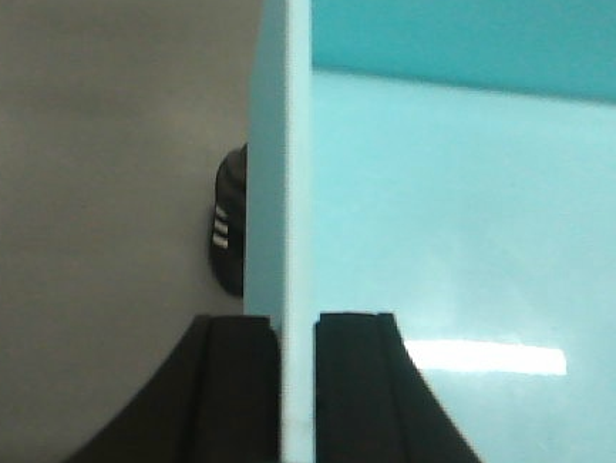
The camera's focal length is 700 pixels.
**Question:** Please tell me the depth of the blue bin near (525, 204) as seen from the camera.
[A] 3.2 in
[B] 15.1 in
[C] 9.0 in
[D] 5.3 in
**Answer:** C

**Question:** If I'm looking through this camera, how far away is pixel (209, 356)?
[A] 3.9 in
[B] 5.6 in
**Answer:** A

**Question:** Pixel (579, 9): more than 19 in from the lens or not?
[A] Yes
[B] No
**Answer:** B

**Question:** Please compute the straight-line distance between pixel (74, 250) and the blue bin near (525, 204).
[A] 44.7 in
[B] 80.1 in
**Answer:** A

